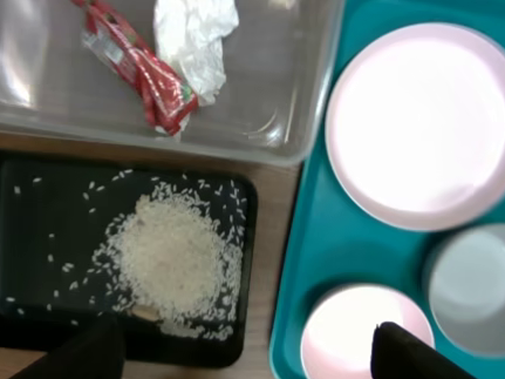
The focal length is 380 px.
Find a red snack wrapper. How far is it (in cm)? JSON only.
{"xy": [137, 67], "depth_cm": 30.9}
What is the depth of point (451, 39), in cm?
33.9
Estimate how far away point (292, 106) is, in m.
0.364
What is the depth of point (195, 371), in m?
0.398
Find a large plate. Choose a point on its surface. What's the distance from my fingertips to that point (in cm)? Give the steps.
Where the fingertips would meet: pixel (245, 338), depth ≈ 9.5 cm
Large plate: pixel (431, 124), depth ≈ 36.1 cm
Ahead = object depth - fingertip depth = 36.1 - 9.5 = 26.6 cm
Right of the fingertips ≈ 17.5 cm
Down from the fingertips ≈ -10.8 cm
Total distance = √(ahead² + right² + down²) = √(26.6² + 17.5² + (-10.8)²) = 33.6 cm
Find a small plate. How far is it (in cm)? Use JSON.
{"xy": [360, 354], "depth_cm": 38.7}
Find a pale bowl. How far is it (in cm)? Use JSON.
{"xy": [495, 283], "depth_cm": 37.8}
